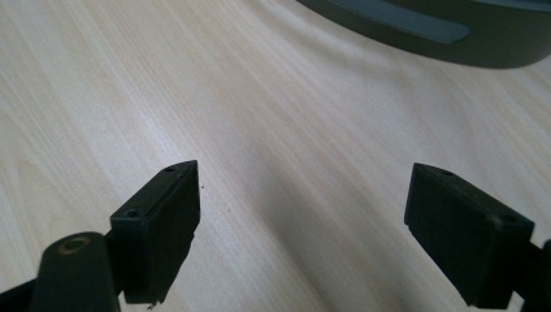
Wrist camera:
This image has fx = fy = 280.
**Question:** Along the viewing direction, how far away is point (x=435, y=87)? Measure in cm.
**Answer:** 13.1

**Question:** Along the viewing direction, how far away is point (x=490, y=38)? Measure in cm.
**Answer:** 10.8

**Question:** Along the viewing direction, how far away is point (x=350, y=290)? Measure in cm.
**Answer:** 12.6

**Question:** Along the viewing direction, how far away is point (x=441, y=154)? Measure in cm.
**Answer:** 12.7

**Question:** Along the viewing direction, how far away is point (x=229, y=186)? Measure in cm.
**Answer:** 13.8

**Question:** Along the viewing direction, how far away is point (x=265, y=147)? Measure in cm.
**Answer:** 13.8

